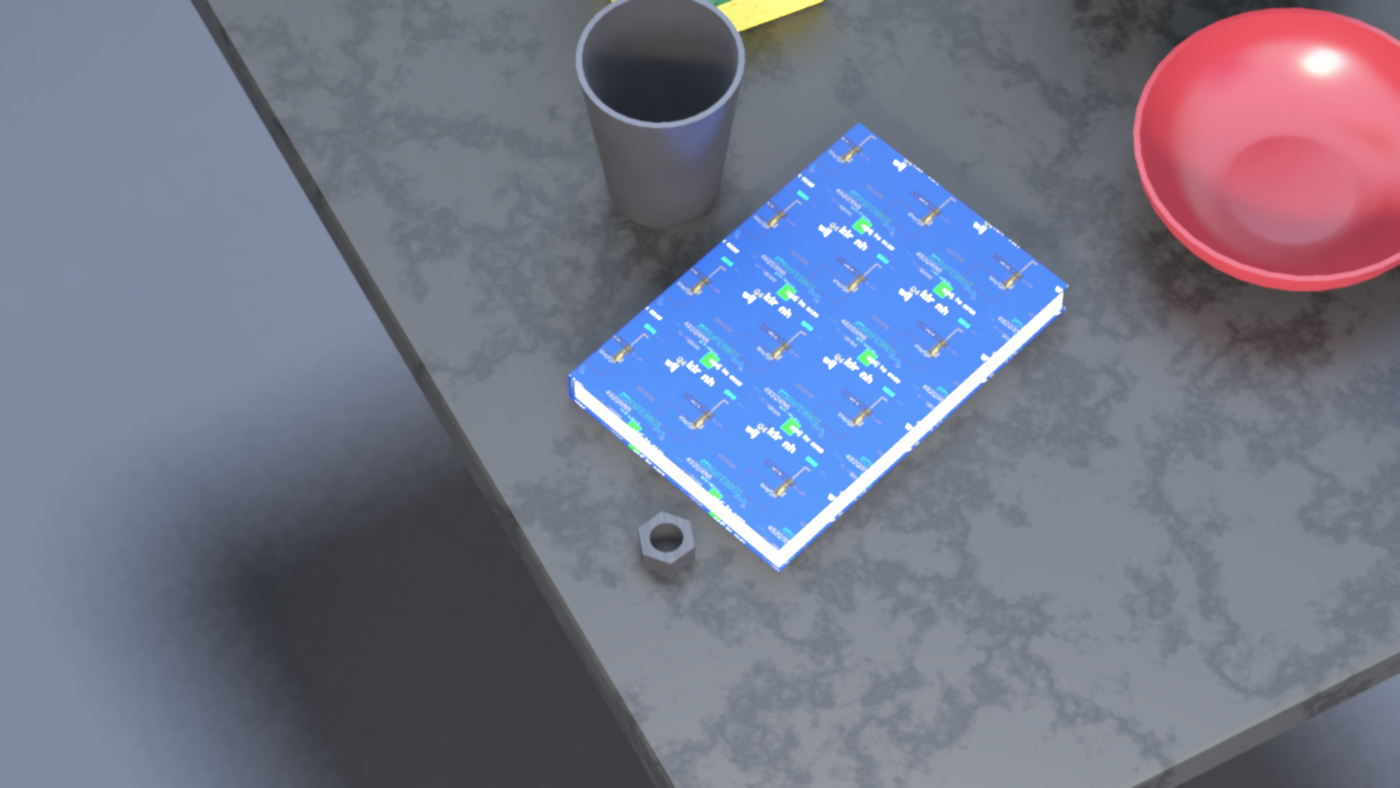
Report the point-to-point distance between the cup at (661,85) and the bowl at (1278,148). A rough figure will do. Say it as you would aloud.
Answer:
thirty-two centimetres
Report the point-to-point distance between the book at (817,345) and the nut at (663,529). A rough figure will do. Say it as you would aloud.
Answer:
twelve centimetres
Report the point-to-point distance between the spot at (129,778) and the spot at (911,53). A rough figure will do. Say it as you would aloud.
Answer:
ninety-two centimetres
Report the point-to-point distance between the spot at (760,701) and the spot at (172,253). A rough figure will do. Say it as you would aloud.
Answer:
one hundred sixteen centimetres
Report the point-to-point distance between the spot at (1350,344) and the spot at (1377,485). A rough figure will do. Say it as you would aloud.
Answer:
eight centimetres
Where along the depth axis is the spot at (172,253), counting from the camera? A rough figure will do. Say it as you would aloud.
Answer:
three hundred twelve centimetres
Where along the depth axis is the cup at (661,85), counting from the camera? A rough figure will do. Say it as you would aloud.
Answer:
two hundred twenty centimetres
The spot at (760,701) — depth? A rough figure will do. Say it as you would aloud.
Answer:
two hundred six centimetres
